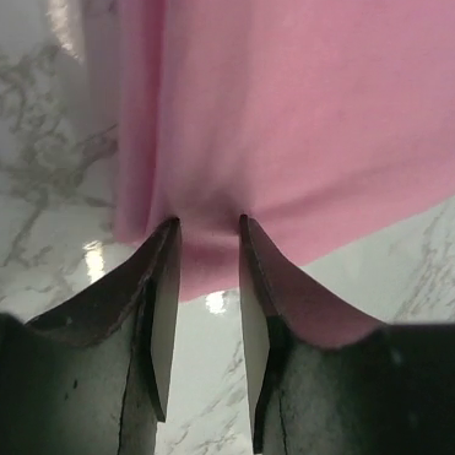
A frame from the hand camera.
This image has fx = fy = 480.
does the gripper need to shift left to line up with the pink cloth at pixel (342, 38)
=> No.
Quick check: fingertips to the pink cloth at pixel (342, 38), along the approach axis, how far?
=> About 1.9 in.
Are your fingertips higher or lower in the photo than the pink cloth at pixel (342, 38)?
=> Lower.
